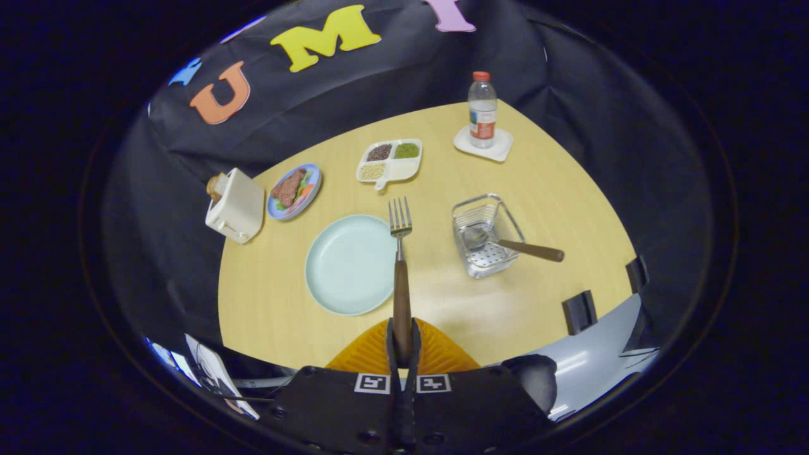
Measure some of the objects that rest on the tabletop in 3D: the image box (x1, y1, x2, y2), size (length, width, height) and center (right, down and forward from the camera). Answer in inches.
1. light blue plate: [305, 215, 397, 315]; [8.4, 7.1, 0.6]; [-4.2, 3.0, 14.2] in

